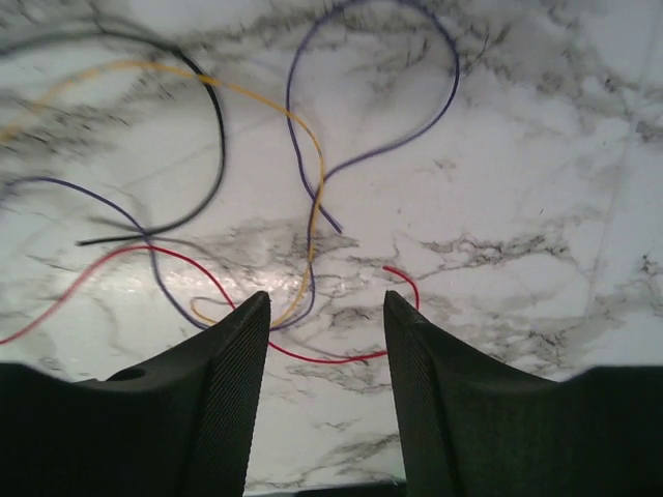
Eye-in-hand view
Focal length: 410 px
> Straight-line distance, the point at <18, 264> to the point at <268, 185> in cm? Roughly is fine.
15
> what is distance of the point at <361, 95> to the camera
[cm] Roughly is fine.
21
> distance the point at <480, 415> and the point at <539, 346>
[cm] Roughly is fine.
29
> Tell me the distance from the viewpoint to the point at <268, 185>. [cm] Roughly is fine.
23
> Of the two, the point at <480, 415> and the point at <18, 264>, which one is farther back?
point at <18, 264>
> Which one is more in the foreground, the point at <539, 346> or the point at <615, 181>?
point at <615, 181>
> Along the viewing direction, how far away is the point at <227, 223> in cm? Roughly is fine.
23
